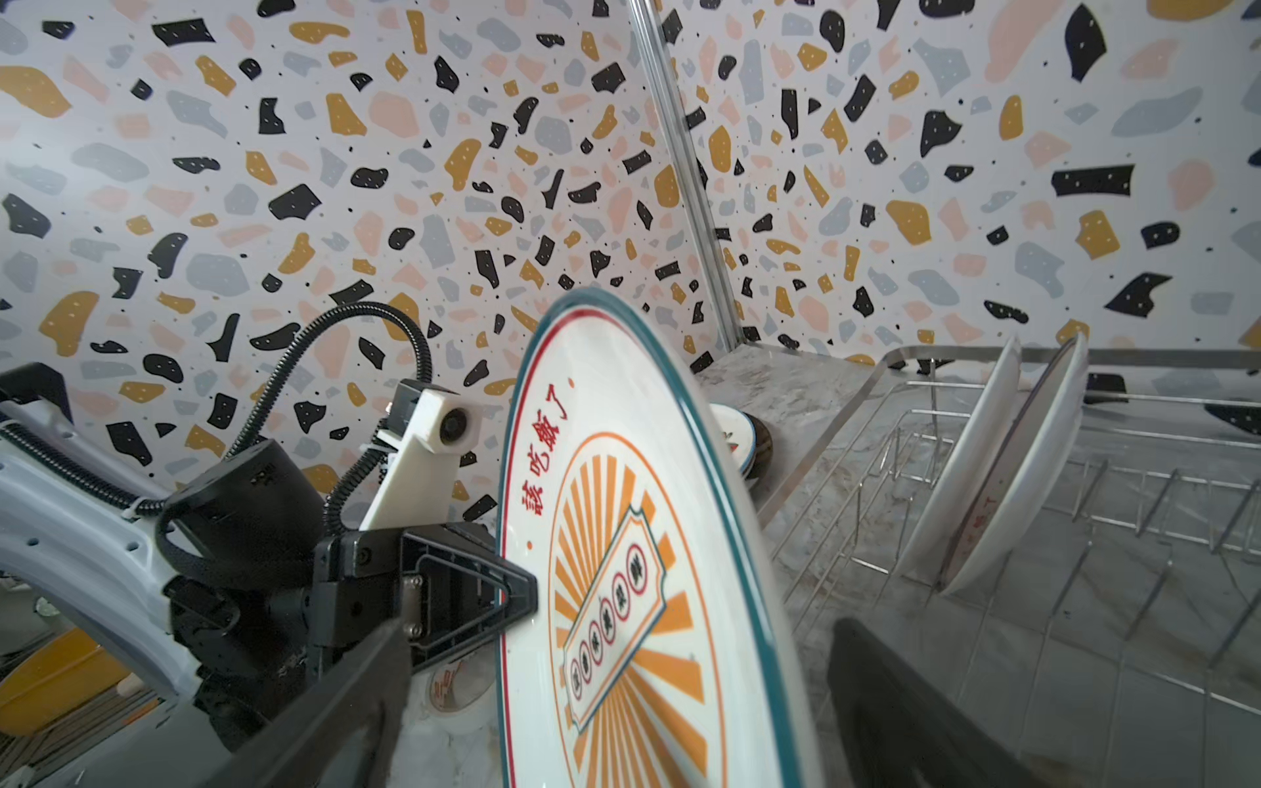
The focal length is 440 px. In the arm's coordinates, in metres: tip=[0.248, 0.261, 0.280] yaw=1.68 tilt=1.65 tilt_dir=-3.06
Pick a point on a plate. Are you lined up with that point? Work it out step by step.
Plate: pixel (1039, 438)
Where the gripper would land if lowered straight down: (656, 730)
Error right in the image ≈ 0.197 m
Error up in the image ≈ 0.131 m
Image right, in the arm's axes = (cos(yaw), sin(yaw)) = (cos(1.68), sin(1.68)) = (-0.109, 0.994)
Image up, in the arm's axes = (-sin(yaw), cos(yaw)) = (-0.994, -0.109)
Move = error right × image right + error up × image up = 0.197 × (-0.109, 0.994) + 0.131 × (-0.994, -0.109) = (-0.152, 0.182) m
Target = tip + move = (0.248, 0.261) + (-0.152, 0.182) = (0.096, 0.443) m
Distance to move = √((-0.152)² + 0.182²) = 0.237 m
Lined up (within 0.02 m)? 0.237 ≥ 0.02, so no
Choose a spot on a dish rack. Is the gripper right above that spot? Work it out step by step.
Dish rack: pixel (1092, 652)
Where the gripper would land if lowered straight down: (656, 730)
Error right in the image ≈ 0.230 m
Error up in the image ≈ 0.130 m
Image right, in the arm's axes = (cos(yaw), sin(yaw)) = (cos(1.68), sin(1.68)) = (-0.109, 0.994)
Image up, in the arm's axes = (-sin(yaw), cos(yaw)) = (-0.994, -0.109)
Move = error right × image right + error up × image up = 0.230 × (-0.109, 0.994) + 0.130 × (-0.994, -0.109) = (-0.154, 0.214) m
Target = tip + move = (0.248, 0.261) + (-0.154, 0.214) = (0.094, 0.475) m
Distance to move = √((-0.154)² + 0.214²) = 0.264 m
Lined up (within 0.02 m)? 0.264 ≥ 0.02, so no
